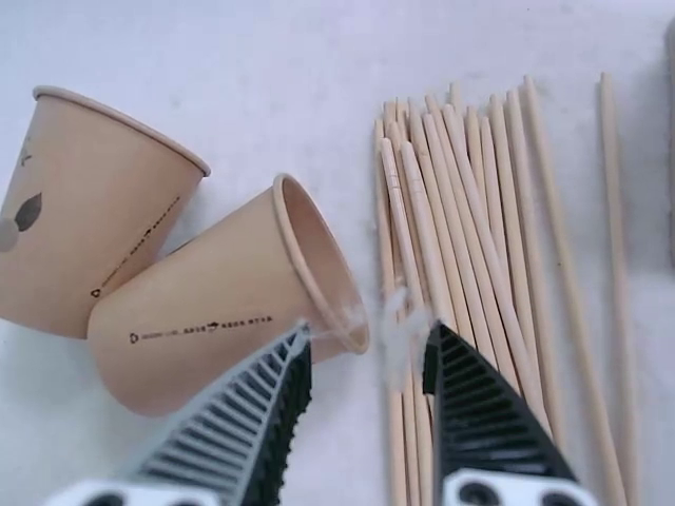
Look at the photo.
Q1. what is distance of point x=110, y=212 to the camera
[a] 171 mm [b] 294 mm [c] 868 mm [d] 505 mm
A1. a

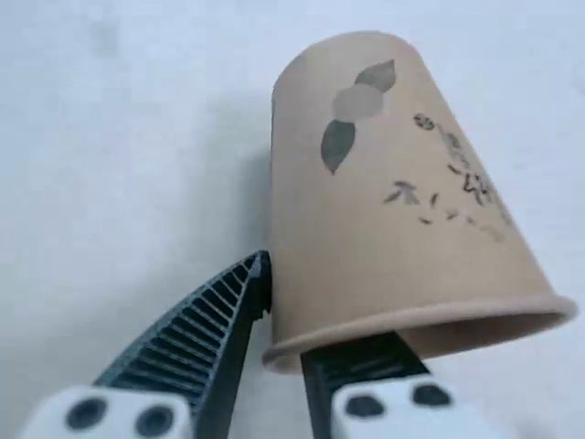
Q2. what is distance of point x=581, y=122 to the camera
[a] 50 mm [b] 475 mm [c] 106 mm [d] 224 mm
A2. d

